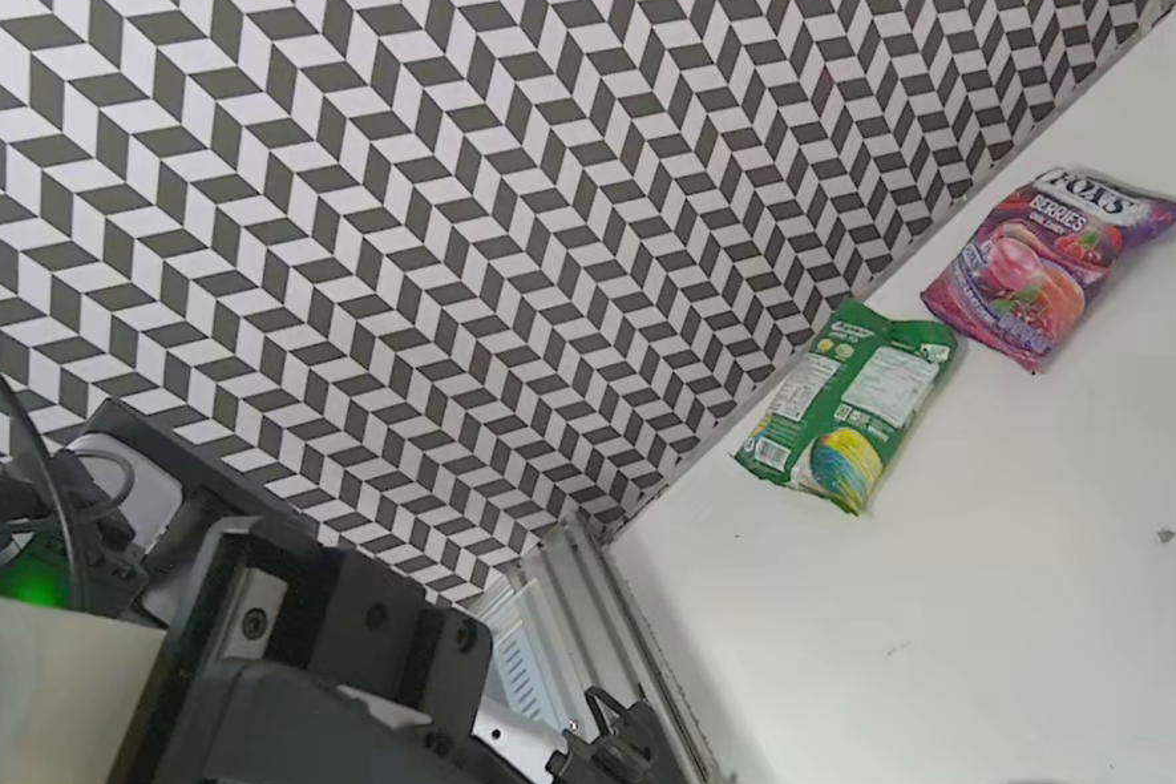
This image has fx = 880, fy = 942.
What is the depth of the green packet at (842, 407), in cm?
68.5
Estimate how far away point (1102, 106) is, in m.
0.73
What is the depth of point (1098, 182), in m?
0.67
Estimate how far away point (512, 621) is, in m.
0.77
